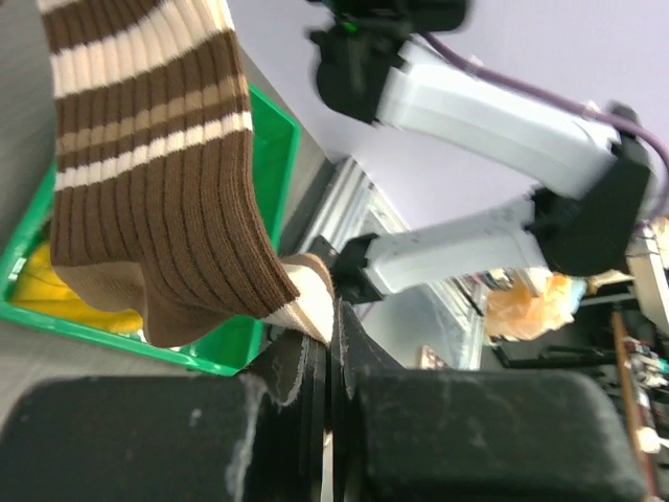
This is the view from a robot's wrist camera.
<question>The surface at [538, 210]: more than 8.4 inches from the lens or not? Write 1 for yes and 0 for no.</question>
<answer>1</answer>
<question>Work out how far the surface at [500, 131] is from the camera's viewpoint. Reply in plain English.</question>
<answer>Measured from the camera, the surface at [500, 131] is 0.329 metres away.</answer>
